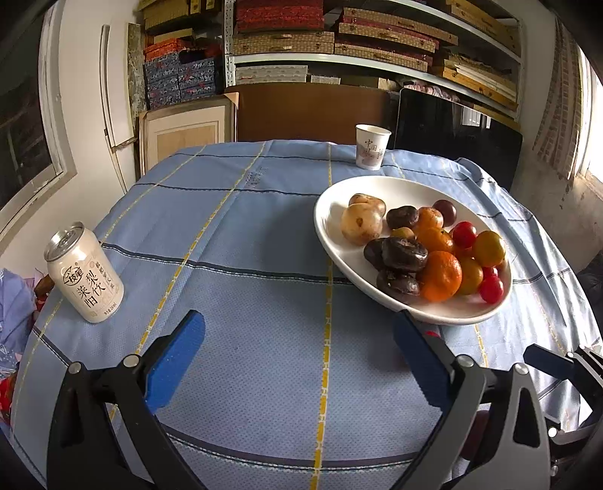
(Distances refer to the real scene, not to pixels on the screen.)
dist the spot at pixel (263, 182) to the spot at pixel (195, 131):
102 centimetres
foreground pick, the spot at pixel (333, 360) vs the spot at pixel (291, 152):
the spot at pixel (333, 360)
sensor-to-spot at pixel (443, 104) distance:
88 centimetres
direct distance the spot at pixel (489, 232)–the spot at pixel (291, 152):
43 centimetres
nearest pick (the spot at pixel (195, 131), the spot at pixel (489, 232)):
the spot at pixel (489, 232)
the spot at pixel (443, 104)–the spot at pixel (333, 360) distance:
134 centimetres
